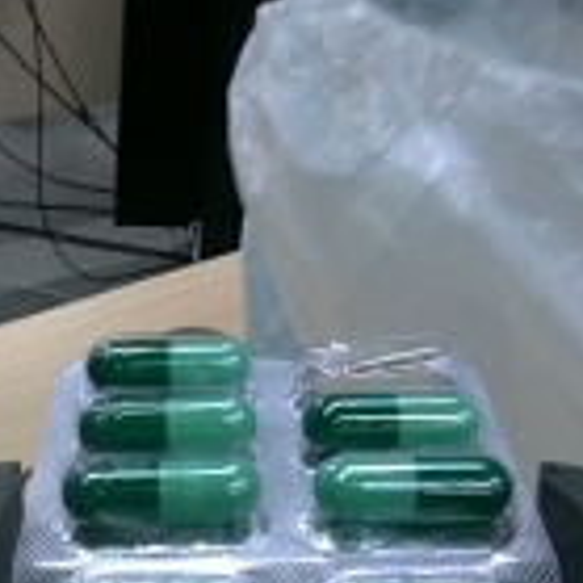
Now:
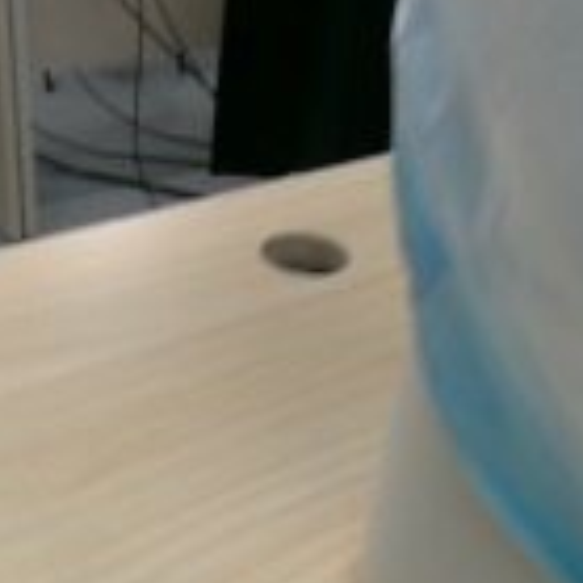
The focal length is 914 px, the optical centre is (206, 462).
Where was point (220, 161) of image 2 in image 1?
[123, 212]
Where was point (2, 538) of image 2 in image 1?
out of view
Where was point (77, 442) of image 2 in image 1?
out of view
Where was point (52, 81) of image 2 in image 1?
out of view
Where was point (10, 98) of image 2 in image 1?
out of view
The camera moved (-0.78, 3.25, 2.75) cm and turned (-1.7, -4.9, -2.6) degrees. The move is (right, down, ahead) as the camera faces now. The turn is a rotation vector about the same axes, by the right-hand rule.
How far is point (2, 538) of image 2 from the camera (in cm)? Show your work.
Same point in image 1: out of view, so can't triangulate
Estimated depth ~ 32.2 cm
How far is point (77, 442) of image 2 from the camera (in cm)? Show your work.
Same point in image 1: out of view, so can't triangulate
Estimated depth ~ 36.6 cm
